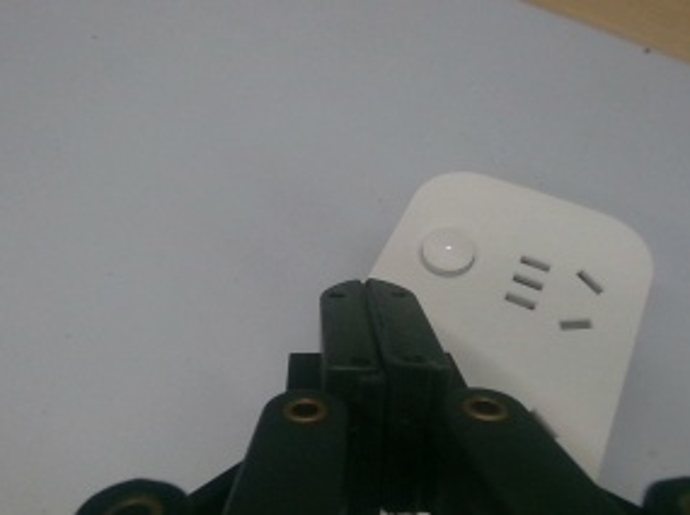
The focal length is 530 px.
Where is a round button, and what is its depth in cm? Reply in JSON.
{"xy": [449, 247], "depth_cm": 14.5}
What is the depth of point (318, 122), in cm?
22.3
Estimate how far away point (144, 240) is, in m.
0.197
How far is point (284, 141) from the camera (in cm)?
21.8
